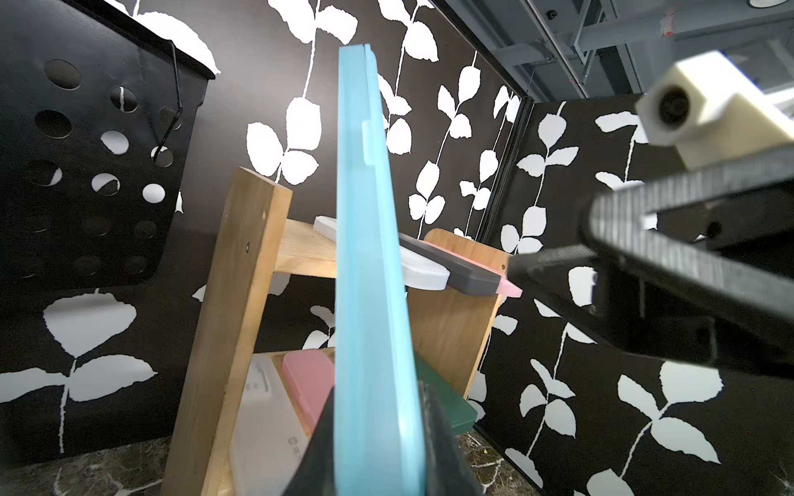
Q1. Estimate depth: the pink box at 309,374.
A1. 41.3 cm.

